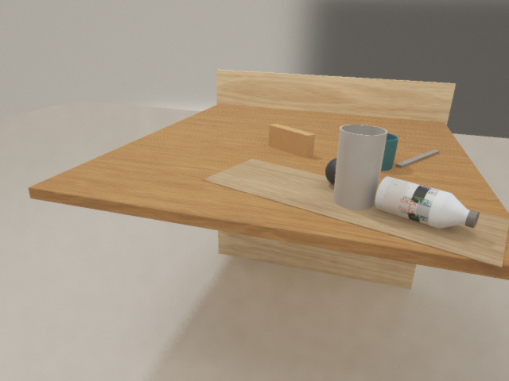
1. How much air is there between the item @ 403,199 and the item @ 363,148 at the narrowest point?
About 1.2 cm
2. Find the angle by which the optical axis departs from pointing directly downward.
About 68 degrees
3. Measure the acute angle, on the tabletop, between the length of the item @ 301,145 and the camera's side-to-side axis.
About 49 degrees
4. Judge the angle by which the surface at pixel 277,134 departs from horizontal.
About 90 degrees
